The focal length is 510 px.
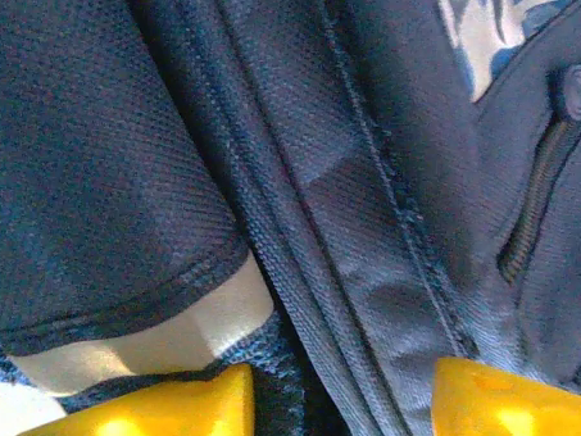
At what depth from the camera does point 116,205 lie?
0.221ft

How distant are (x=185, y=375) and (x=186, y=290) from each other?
0.063 feet

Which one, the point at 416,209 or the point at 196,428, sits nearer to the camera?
the point at 196,428

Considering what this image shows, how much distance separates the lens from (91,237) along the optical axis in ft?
0.222

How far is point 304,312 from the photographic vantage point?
0.086 meters

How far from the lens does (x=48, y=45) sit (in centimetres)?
6.0

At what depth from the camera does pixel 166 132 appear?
0.229 feet

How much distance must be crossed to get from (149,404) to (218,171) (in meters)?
0.035

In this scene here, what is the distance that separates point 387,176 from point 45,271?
0.054 metres

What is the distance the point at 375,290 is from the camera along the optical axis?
0.090 metres

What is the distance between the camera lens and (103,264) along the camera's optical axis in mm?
69

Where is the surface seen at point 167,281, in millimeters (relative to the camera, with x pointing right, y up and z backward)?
(-17, -9, -72)

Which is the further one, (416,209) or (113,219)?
(416,209)

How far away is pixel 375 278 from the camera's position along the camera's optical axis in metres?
0.090

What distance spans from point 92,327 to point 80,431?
14 millimetres

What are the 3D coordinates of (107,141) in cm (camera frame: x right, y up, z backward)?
(-2.3, 1.0, -6.5)

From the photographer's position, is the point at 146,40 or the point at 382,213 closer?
the point at 146,40

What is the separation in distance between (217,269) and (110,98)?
28 millimetres

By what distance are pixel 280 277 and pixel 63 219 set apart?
0.108ft

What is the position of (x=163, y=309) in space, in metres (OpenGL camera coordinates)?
(-0.017, -0.013, -0.072)

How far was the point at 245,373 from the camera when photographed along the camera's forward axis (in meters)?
0.086
